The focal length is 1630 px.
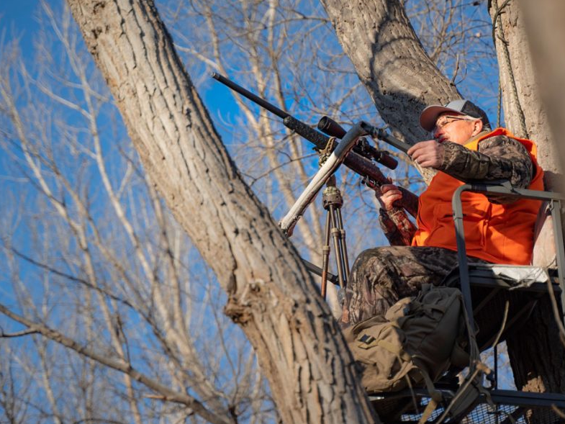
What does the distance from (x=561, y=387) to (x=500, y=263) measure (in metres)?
0.74

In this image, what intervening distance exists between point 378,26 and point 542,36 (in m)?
7.32

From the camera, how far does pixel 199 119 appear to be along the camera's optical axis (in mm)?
4636

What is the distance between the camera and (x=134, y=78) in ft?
15.4

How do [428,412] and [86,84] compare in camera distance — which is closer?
[428,412]

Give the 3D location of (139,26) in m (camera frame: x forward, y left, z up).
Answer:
(4.80, 0.42, 0.54)

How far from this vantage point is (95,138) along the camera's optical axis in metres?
30.1

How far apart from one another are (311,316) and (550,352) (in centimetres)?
311

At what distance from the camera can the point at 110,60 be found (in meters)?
4.79

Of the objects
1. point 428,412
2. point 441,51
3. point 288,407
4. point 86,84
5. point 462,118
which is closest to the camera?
point 288,407

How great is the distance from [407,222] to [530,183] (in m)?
1.32

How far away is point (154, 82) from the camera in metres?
4.66

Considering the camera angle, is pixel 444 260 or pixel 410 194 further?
pixel 410 194

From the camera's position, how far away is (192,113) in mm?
4624

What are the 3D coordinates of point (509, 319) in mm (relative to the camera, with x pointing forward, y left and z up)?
(6620, -923, -438)

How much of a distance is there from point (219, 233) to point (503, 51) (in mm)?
4446

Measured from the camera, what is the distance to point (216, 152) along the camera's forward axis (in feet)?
14.9

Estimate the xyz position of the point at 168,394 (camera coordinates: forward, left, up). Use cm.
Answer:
(549, 38, -61)

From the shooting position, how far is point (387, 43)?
922 centimetres

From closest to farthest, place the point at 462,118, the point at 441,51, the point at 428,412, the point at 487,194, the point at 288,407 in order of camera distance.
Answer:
the point at 288,407 < the point at 428,412 < the point at 487,194 < the point at 462,118 < the point at 441,51

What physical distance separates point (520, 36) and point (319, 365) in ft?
15.1

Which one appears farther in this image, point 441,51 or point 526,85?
point 441,51

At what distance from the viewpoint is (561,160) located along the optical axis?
2.08m
